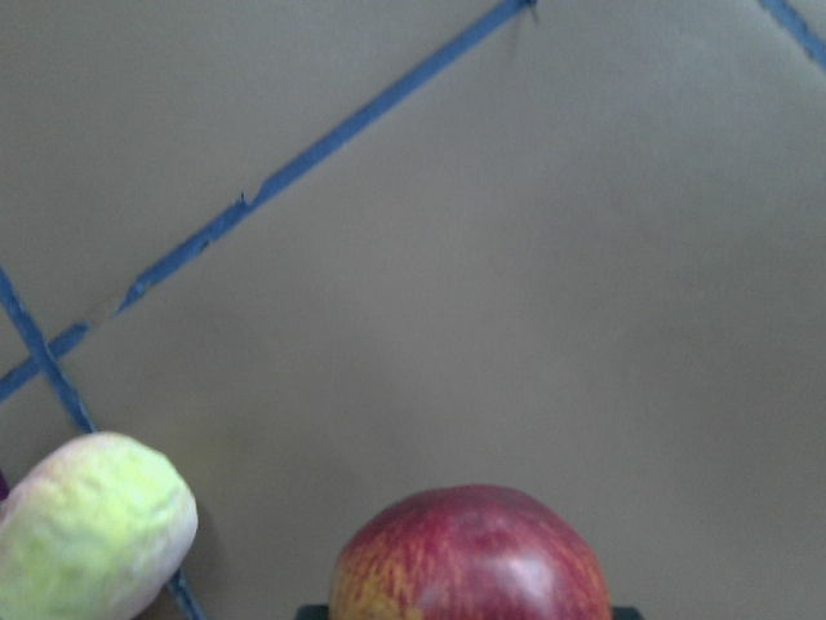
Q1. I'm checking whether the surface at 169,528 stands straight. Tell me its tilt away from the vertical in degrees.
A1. 13°

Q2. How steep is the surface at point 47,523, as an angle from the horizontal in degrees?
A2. 8°

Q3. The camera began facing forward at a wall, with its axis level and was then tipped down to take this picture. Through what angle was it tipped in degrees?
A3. 81°

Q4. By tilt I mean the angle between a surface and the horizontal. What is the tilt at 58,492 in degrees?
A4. 28°

